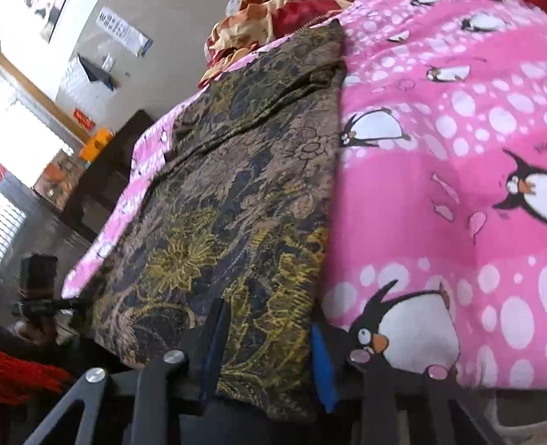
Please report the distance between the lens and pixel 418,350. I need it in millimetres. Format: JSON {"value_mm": 83}
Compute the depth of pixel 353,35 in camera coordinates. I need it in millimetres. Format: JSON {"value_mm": 318}
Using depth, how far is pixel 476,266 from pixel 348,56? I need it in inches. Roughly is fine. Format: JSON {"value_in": 14}
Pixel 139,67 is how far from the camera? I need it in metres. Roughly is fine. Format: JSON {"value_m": 1.49}
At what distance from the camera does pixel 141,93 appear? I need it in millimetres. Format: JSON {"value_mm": 1686}
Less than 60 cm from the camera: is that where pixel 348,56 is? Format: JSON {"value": true}
